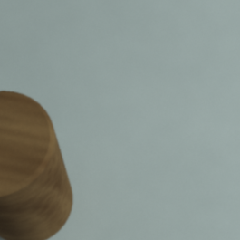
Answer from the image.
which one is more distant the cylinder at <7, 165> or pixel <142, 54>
Pixel <142, 54>
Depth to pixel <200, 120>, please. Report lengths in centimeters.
23.1 cm
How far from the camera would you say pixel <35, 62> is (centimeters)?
24.6 cm
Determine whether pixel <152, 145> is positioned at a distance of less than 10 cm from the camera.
No
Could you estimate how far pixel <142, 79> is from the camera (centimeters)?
24.1 cm
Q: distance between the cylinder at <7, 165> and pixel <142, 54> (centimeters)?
11.5 cm
